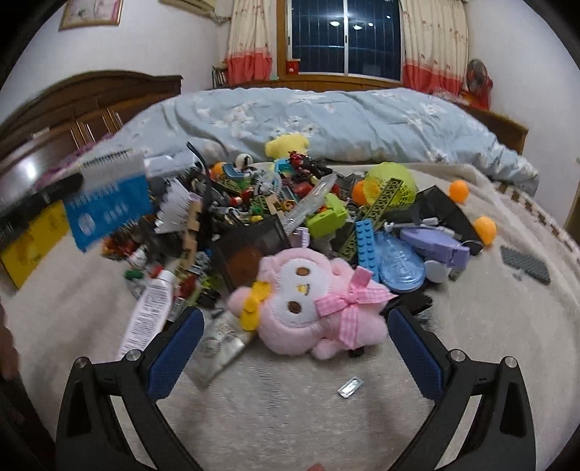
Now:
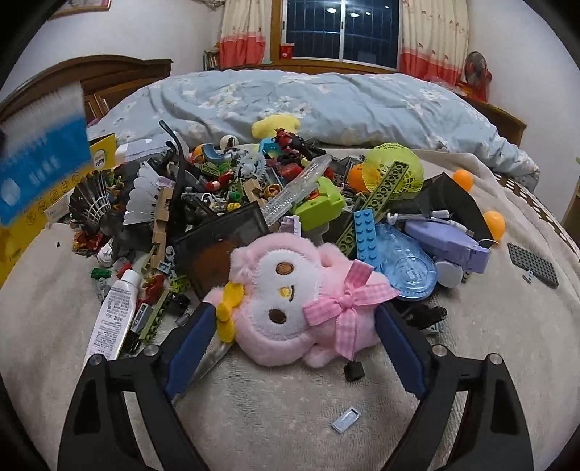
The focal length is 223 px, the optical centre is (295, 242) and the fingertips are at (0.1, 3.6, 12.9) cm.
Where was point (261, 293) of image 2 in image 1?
[282, 289]
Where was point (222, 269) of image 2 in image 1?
[249, 269]
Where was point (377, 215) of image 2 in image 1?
[375, 224]
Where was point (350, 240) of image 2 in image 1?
[353, 245]
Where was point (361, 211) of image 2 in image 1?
[362, 221]
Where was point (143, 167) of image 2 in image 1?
[174, 184]
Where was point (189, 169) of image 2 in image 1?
[214, 186]
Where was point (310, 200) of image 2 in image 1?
[320, 213]
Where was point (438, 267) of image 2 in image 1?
[426, 265]
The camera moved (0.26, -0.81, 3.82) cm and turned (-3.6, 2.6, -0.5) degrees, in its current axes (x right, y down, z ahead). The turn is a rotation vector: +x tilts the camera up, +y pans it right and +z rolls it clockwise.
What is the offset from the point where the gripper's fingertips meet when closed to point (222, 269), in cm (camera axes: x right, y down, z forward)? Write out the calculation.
Match in image 1: (249, 269)
Lens distortion: too large to triangulate
Depth ≈ 13.8 cm
Right of the camera ≈ -4.7 cm
Down from the camera ≈ 1.7 cm
Offset = (right, down, depth) - fingertips = (-4.7, 1.7, 13.8) - (0.1, 3.6, 12.9) = (-4.8, -1.9, 0.9) cm
Between the fingers? maybe
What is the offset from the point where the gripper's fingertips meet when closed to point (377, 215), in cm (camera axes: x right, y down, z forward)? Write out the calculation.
Match in image 1: (375, 224)
Lens distortion: too large to triangulate
Depth ≈ 17.7 cm
Right of the camera ≈ 6.9 cm
Down from the camera ≈ -2.3 cm
Offset = (right, down, depth) - fingertips = (6.9, -2.3, 17.7) - (0.1, 3.6, 12.9) = (6.8, -5.9, 4.8) cm
Between the fingers? no
